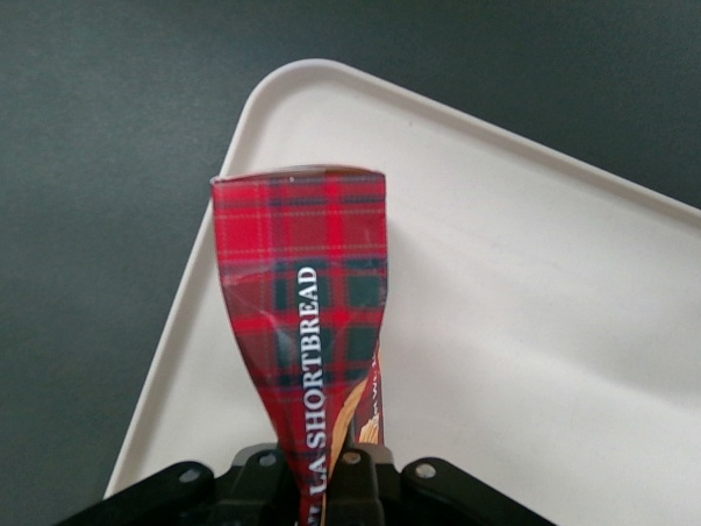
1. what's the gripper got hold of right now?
It's gripping a red tartan shortbread carton.
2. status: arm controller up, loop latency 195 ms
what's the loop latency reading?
195 ms
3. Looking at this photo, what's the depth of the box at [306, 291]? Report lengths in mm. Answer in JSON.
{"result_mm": 102}
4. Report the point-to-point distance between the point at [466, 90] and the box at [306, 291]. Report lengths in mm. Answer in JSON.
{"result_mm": 159}
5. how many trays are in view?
There is one tray.
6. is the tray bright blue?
No, it's white.
